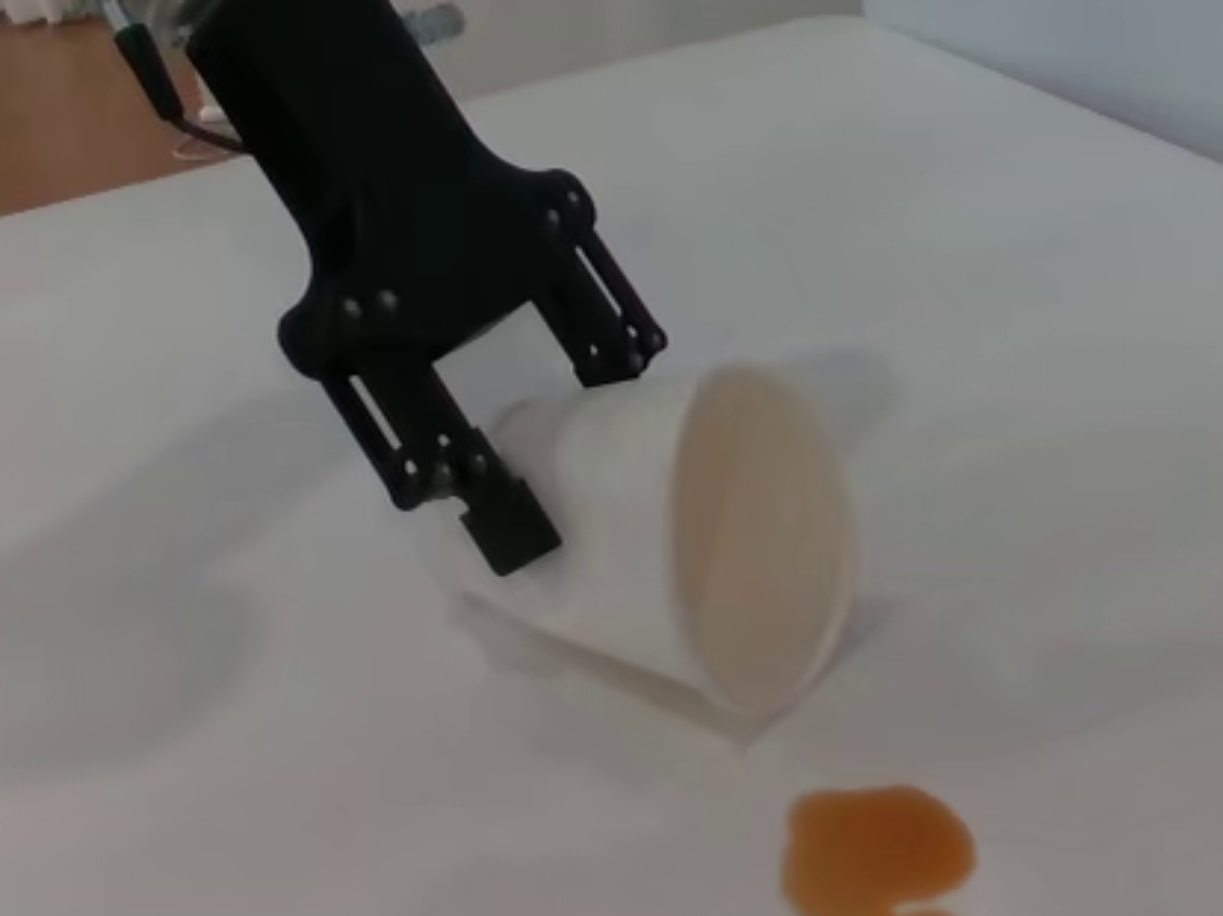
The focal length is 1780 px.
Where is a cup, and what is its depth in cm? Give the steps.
Pixel: (704, 568)
Edges: (494, 436), (854, 587)
Size in the image = √((854 − 494)² + (587 − 436)²) = 390 px
True size ≈ 9.4 cm
Distance = focal length × true size / size in the image = 1780 × 9.4 / 390 = 42.9 cm
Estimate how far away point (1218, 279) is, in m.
0.581
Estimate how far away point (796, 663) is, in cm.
41.8
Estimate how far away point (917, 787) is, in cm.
38.3
